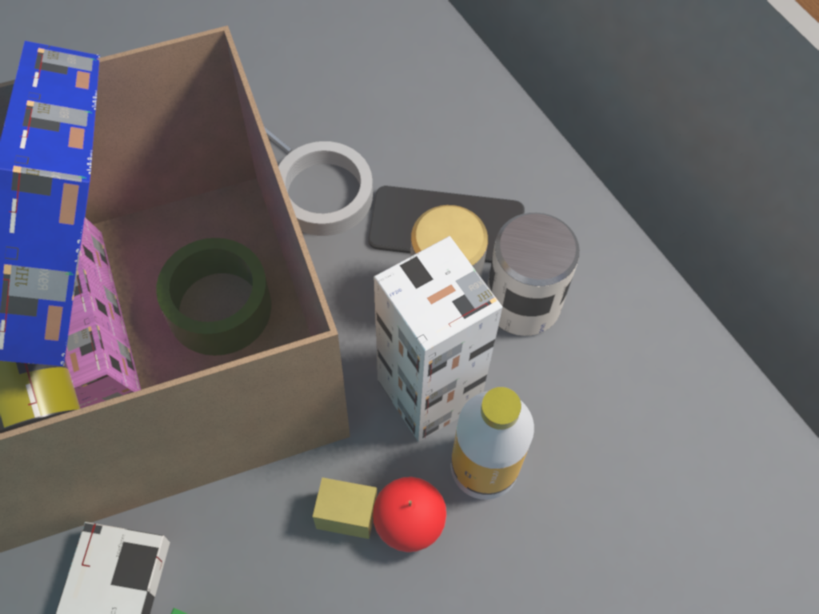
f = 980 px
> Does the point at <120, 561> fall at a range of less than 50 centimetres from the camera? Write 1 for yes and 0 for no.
0
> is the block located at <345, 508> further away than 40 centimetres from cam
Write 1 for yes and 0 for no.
1
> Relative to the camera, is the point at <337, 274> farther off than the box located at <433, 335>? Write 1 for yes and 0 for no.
1
